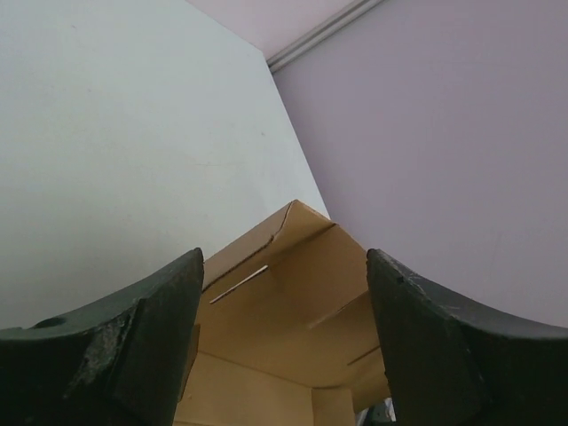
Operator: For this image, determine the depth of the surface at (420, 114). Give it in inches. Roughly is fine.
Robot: 29
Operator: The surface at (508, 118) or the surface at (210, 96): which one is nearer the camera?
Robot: surface at (210, 96)
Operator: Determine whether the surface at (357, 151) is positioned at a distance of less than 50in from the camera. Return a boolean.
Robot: true
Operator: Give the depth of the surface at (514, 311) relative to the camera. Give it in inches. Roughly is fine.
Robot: 28
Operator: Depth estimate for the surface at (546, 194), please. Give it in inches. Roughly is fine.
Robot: 26
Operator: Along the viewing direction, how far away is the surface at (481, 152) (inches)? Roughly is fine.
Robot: 28
